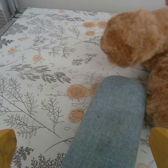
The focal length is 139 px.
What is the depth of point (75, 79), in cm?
22.4
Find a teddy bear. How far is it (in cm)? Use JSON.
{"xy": [158, 56], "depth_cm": 19.4}
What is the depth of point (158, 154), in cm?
8.5
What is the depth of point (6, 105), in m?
0.192
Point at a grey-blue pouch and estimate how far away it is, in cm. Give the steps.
Location: (109, 119)
Edge pixels: (82, 120), (140, 132)
Span in the image = sqrt((140 - 82)**2 + (132 - 120)**2) = 59 px
Physical span ~ 5.9 cm
Distance from the camera = focal length * physical span / span in the image = 139 * 5.9 / 59 = 13.9 cm
